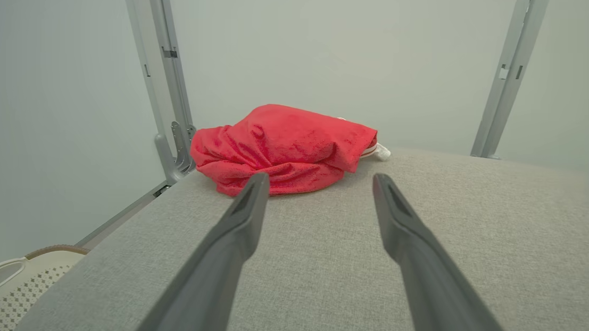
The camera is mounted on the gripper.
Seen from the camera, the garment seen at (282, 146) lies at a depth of 332 mm.
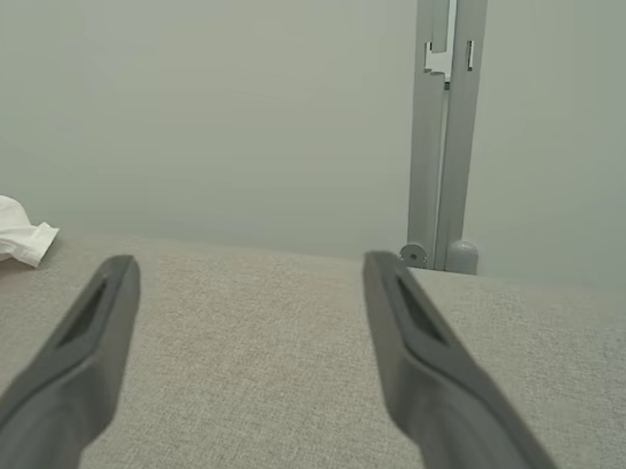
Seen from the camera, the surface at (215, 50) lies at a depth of 759 mm.
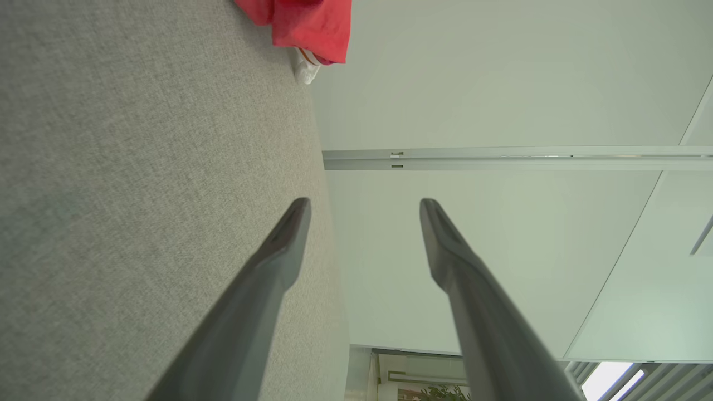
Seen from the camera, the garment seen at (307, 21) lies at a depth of 192 mm.
